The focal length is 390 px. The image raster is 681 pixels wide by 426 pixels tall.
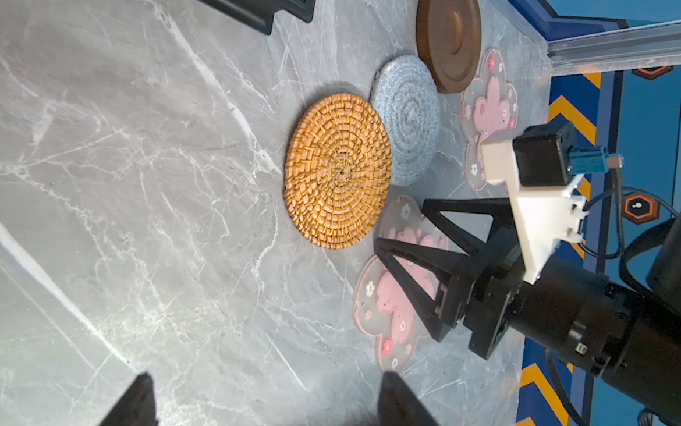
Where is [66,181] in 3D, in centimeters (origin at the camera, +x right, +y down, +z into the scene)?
(-12.3, -1.3, 15.6)

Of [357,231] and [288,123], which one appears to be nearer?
[288,123]

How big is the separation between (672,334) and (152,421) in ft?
0.946

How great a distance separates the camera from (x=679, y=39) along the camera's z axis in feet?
1.982

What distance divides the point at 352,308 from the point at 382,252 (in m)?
0.049

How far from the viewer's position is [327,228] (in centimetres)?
28.9

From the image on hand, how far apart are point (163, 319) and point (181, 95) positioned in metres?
0.114

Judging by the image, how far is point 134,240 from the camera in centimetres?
18.5

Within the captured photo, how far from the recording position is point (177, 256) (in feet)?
0.672

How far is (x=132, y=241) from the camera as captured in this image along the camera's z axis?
0.184m

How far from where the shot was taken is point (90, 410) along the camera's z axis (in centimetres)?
18.0

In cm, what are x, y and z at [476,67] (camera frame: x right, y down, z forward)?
(13.8, -14.4, 43.0)

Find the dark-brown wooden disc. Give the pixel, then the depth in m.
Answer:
[449,29], 0.387 m

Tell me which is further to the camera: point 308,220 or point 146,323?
point 308,220

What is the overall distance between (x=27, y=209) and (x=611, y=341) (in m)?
0.330

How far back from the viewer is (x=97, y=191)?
0.549ft

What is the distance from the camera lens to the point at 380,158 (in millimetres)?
318

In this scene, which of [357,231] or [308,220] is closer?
[308,220]
